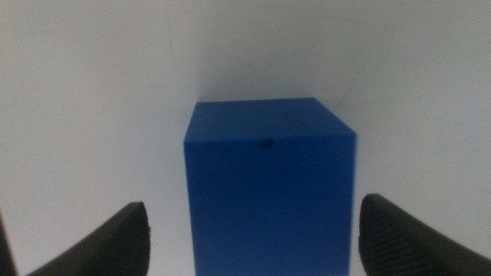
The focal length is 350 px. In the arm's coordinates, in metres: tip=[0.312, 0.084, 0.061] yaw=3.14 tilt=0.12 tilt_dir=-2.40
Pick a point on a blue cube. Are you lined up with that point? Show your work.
Blue cube: at (268, 184)
Where the gripper would land: (256, 228)
Error right in the picture ~ 0.003 m
Error up in the picture ~ 0.019 m
Picture right, in the arm's axes = (cos(yaw), sin(yaw)) = (cos(3.14), sin(3.14)) = (-1.000, 0.002)
Picture up, in the arm's axes = (-sin(yaw), cos(yaw)) = (-0.002, -1.000)
Move = error right * picture right + error up * picture up = 0.003 * (-1.000, 0.002) + 0.019 * (-0.002, -1.000) = (-0.003, -0.019) m
Target = tip + move = (0.312, 0.084) + (-0.003, -0.019) = (0.309, 0.065) m
Distance to move = sqrt((-0.003)**2 + (-0.019)**2) = 0.019 m
Lined up (within 0.02 m)? 0.019 < 0.02, so yes
